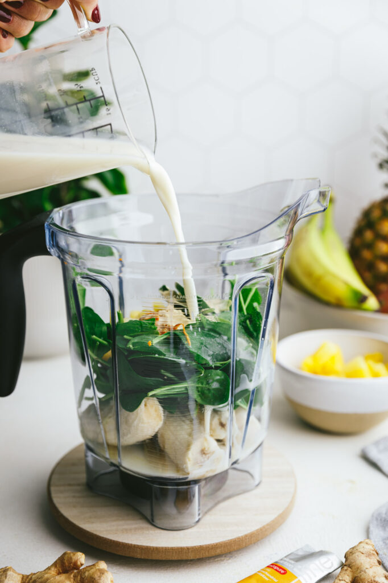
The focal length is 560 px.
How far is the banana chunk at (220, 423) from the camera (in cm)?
51.4
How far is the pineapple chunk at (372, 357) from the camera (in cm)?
81.6
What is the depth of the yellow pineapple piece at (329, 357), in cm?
75.4
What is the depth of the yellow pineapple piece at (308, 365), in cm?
77.1
